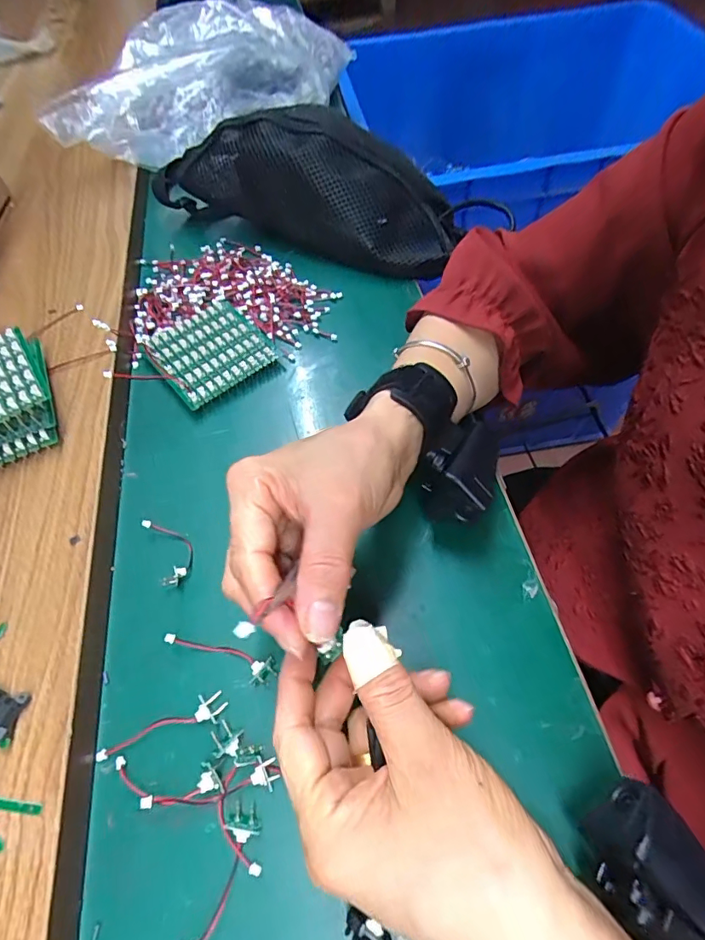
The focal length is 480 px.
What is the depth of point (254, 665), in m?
0.257
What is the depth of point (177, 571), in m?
0.293
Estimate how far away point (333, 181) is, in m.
0.405
